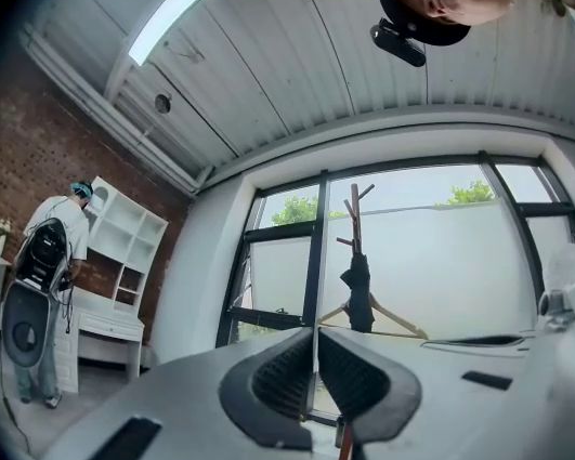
- What's the spatial distance between the spot at pixel (335,196) and the umbrella at pixel (358,293)? (in inches) Leave out the unit. Write 'can't see it' for anything that's not in the picture.
= 50.2
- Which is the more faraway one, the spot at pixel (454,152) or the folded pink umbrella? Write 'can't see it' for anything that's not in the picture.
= can't see it
- Tell me the distance from the viewpoint to the spot at pixel (337,158). (in inches) Leave out the unit.
= 58.5
